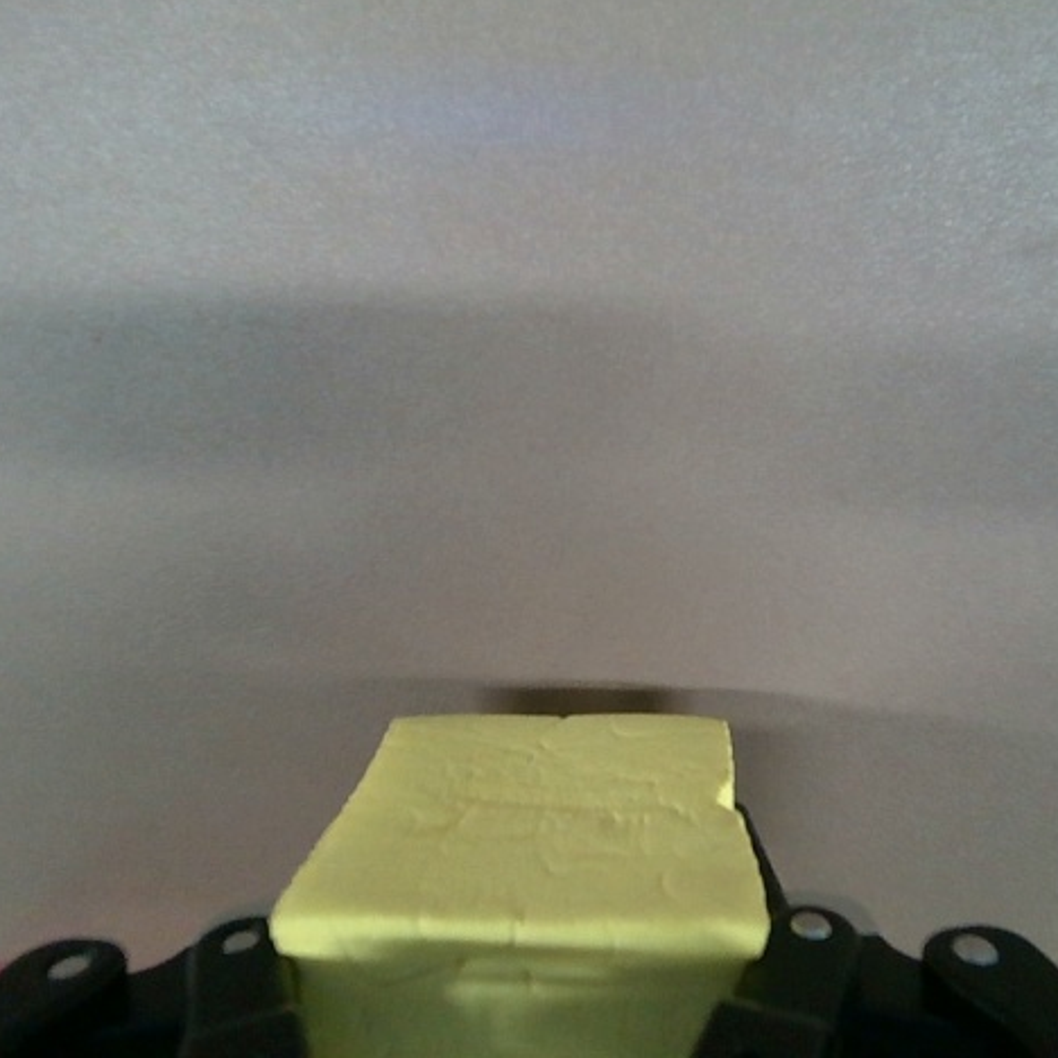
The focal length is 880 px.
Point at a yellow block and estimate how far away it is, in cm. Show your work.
Pixel: (534, 887)
Endpoints: (290, 886), (760, 886)
Apparent span = 760 − 290 = 470 px
True span ≈ 6.2 cm
Depth = focal length × true span ÷ apparent span = 880 × 6.2 ÷ 470 = 11.6 cm
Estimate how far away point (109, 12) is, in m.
0.150
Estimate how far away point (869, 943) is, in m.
0.116
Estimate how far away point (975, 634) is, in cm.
16.9
